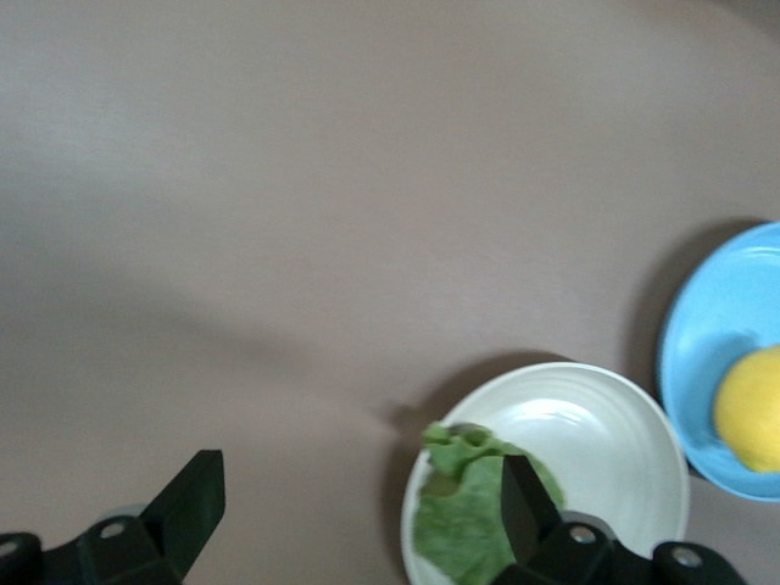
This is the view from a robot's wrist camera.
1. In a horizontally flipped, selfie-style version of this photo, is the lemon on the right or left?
Left
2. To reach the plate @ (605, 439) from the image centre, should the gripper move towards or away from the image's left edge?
Away from
